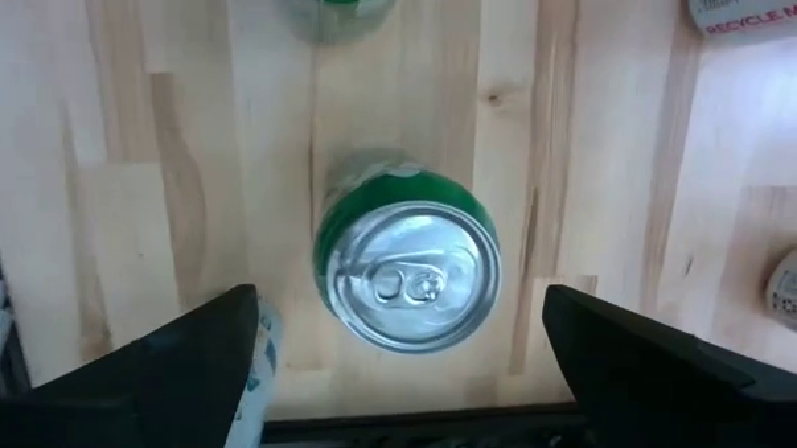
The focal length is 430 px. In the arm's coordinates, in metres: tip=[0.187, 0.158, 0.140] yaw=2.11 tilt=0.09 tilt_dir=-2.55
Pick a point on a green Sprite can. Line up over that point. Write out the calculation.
Green Sprite can: at (405, 255)
Spot straight below the gripper: (408, 276)
Offset right in the image ≈ -0.001 m
Offset up in the image ≈ 0.006 m
Image right, in the arm's axes = (cos(yaw), sin(yaw)) = (cos(2.11), sin(2.11)) = (-0.513, 0.858)
Image up, in the arm's axes = (-sin(yaw), cos(yaw)) = (-0.858, -0.513)
Move = offset right · image right + offset up · image up = -0.001 · (-0.513, 0.858) + 0.006 · (-0.858, -0.513) = (-0.005, -0.004) m
New position = tip + move = (0.187, 0.158) + (-0.005, -0.004) = (0.182, 0.154) m
Length of the move = √((-0.005)² + (-0.004)²) = 0.006 m
Lined up before moving (within 0.02 m)? 0.006 < 0.02, so yes
